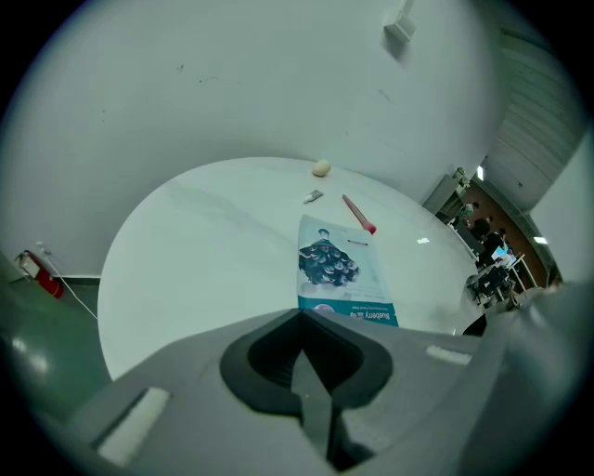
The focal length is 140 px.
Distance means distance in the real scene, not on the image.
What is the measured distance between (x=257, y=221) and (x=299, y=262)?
7.4 centimetres

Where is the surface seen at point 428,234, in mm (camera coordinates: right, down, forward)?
(411, -17, 347)

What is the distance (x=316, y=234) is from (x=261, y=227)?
0.07m

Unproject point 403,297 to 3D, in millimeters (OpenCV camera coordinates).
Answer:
(140, 77, 153)

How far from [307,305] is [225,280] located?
7.6 cm

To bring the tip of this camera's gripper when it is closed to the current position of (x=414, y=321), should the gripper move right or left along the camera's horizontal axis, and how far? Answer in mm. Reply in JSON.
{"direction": "right", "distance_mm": 139}

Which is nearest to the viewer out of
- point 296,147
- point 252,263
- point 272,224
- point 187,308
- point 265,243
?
point 187,308

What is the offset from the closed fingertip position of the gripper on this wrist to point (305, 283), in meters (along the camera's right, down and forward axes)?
(0.000, -0.011, 0.023)

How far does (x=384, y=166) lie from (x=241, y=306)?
0.74 metres

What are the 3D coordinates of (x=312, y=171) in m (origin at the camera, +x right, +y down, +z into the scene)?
(0.038, -0.180, 0.345)

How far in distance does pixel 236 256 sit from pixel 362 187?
1.408ft

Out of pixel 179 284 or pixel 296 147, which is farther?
pixel 296 147

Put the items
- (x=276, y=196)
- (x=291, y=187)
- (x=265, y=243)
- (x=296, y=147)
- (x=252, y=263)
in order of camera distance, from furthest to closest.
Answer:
(x=296, y=147)
(x=291, y=187)
(x=276, y=196)
(x=265, y=243)
(x=252, y=263)

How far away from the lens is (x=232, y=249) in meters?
0.14

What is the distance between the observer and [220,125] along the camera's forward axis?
0.28m

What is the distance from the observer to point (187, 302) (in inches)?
3.49

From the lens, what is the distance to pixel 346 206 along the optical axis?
10.70 inches

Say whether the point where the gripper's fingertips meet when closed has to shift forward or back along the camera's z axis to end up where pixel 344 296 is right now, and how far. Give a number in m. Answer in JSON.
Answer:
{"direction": "forward", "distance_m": 0.025}

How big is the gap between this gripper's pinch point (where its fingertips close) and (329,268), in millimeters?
57

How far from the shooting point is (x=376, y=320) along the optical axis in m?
0.12

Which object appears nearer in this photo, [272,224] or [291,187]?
[272,224]

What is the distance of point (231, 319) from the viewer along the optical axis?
0.305 feet

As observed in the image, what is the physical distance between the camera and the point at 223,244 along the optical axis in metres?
0.14

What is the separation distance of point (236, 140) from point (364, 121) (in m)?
0.42

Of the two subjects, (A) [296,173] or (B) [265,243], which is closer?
(B) [265,243]

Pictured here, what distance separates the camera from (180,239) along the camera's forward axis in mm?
122

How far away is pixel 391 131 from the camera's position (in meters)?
0.41
